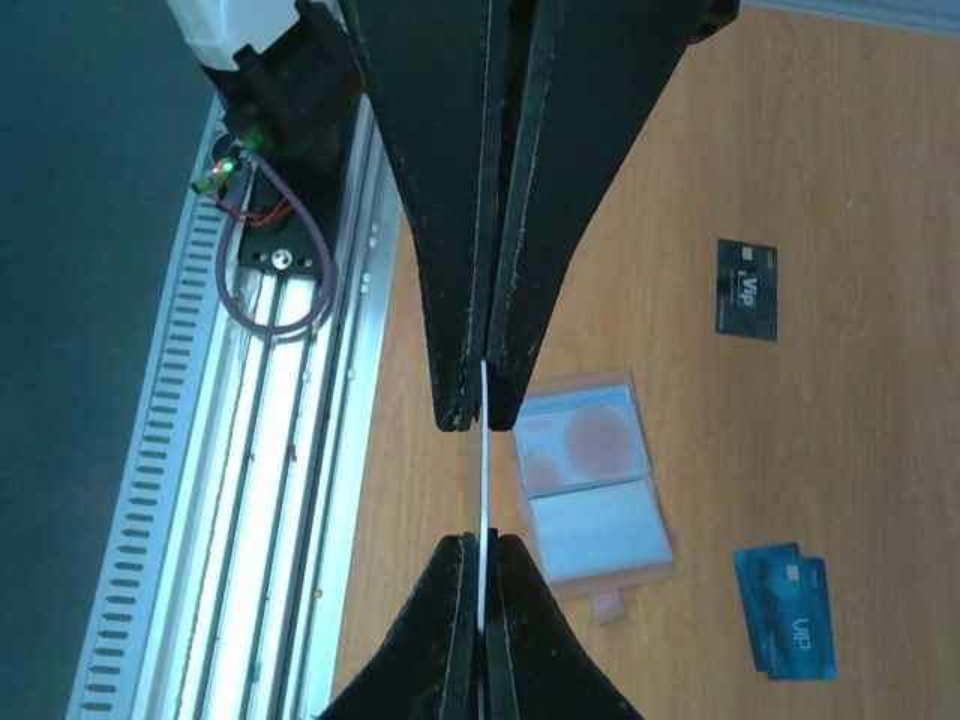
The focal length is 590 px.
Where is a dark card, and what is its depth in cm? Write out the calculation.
Location: (744, 266)
Endpoints: (717, 290), (776, 290)
Size in pixels = 776 - 717 = 59 px
Actual size ≈ 5.2 cm
Depth = focal length × actual size / size in pixels = 590 × 5.2 / 59 = 52.0 cm
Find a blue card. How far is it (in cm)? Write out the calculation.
Location: (795, 600)
Endpoints: (793, 558), (800, 678)
Size in pixels = √((800 - 793)² + (678 - 558)²) = 120 px
Actual size ≈ 8.4 cm
Depth = focal length × actual size / size in pixels = 590 × 8.4 / 120 = 41.3 cm
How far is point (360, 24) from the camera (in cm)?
6.6
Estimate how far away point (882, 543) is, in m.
0.455
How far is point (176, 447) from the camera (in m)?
0.424
